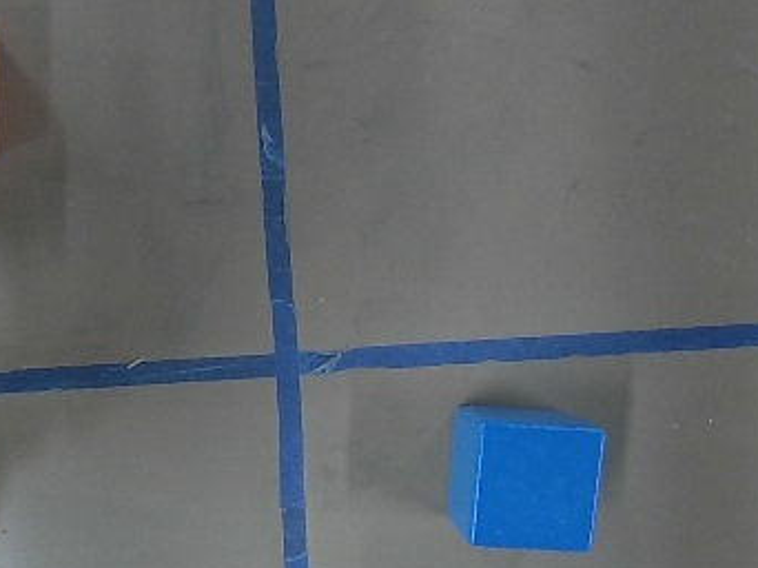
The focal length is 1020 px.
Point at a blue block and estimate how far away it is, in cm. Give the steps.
Pixel: (526, 469)
Edges: (453, 474), (599, 485)
Apparent size = √((599 - 453)² + (485 - 474)²) = 146 px
True size ≈ 5.8 cm
Distance from the camera = focal length · true size / apparent size = 1020 · 5.8 / 146 = 40.5 cm
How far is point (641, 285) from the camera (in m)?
0.433
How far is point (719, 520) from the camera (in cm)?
45.0
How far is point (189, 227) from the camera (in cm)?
42.2
